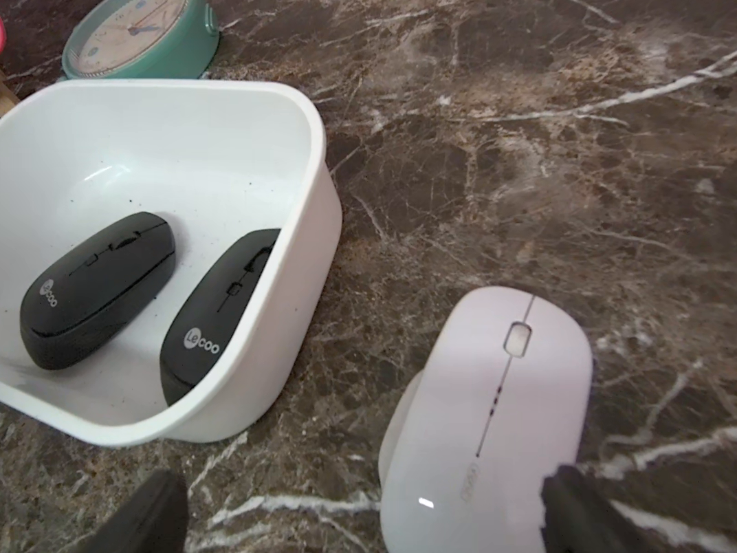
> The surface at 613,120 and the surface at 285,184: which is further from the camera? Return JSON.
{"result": "surface at 285,184"}
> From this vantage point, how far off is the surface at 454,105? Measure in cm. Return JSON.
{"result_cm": 27.4}
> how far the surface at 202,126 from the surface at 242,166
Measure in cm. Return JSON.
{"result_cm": 3.2}
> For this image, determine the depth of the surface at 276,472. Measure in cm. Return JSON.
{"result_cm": 21.2}
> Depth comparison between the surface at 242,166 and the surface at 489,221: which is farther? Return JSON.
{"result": "surface at 242,166"}
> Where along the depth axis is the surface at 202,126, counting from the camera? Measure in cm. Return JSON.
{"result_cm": 26.2}
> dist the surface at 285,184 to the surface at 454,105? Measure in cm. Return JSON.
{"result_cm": 11.2}
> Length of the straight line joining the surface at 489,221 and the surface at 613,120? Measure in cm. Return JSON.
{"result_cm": 8.3}
